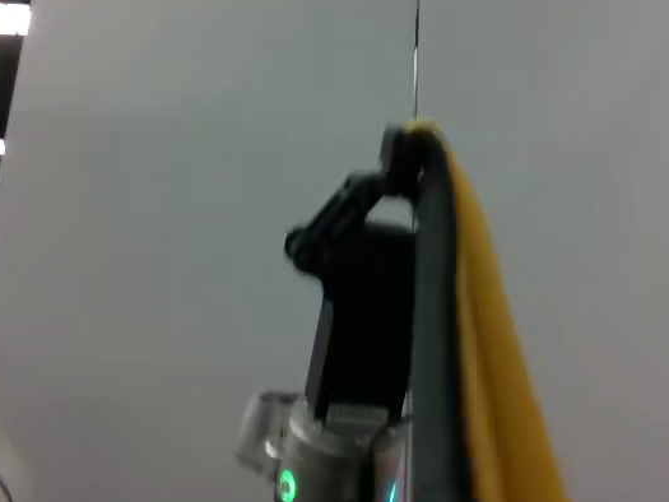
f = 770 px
### Using depth, how far is pixel (181, 27) from pixel (80, 205)?
A. 367 millimeters
B. 210 millimeters
C. 69 millimeters
D. 121 millimeters
B. 210 millimeters

### Using depth, how far is pixel (258, 480) from pixel (384, 92)?
A. 787 millimeters
B. 393 millimeters
B. 393 millimeters

### Using depth, how far is pixel (576, 340) from pixel (173, 492)?
A. 255 millimeters
B. 168 millimeters
C. 387 millimeters
C. 387 millimeters

### Which of pixel (258, 480) and pixel (384, 92) is at the front, depth-wise?
A. pixel (258, 480)
B. pixel (384, 92)
A. pixel (258, 480)

### Let me know the depth of pixel (604, 294).
A. 741 millimeters
B. 1077 millimeters
A. 741 millimeters

### Quick one: pixel (181, 27) or pixel (173, 492), which is farther out from the camera?
A. pixel (181, 27)
B. pixel (173, 492)
A. pixel (181, 27)

### What's the range from the camera to pixel (80, 205)?
A. 432 millimeters
B. 1214 millimeters
C. 724 millimeters
D. 257 millimeters
C. 724 millimeters

